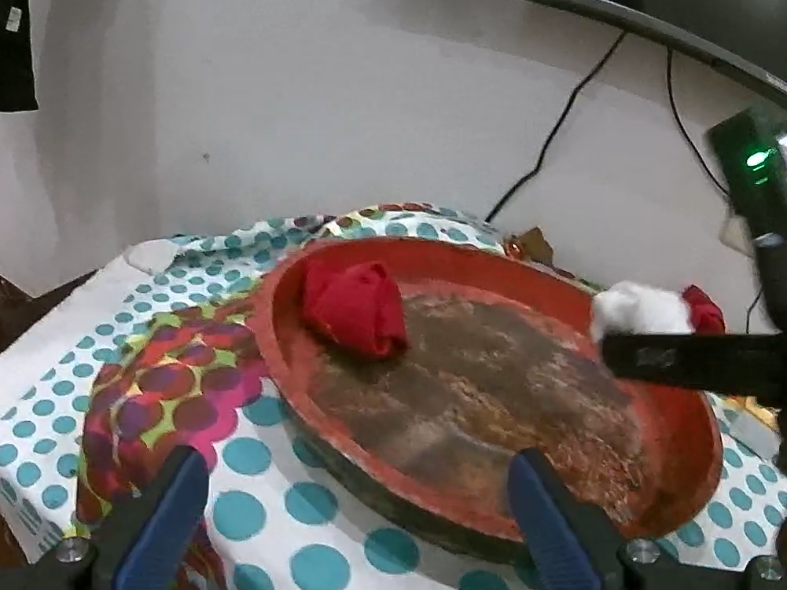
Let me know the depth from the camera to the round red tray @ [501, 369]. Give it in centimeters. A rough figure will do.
34

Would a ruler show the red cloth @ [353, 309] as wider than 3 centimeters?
yes

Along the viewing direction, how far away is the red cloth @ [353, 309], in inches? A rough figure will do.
12

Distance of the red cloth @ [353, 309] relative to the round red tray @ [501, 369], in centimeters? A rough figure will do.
13

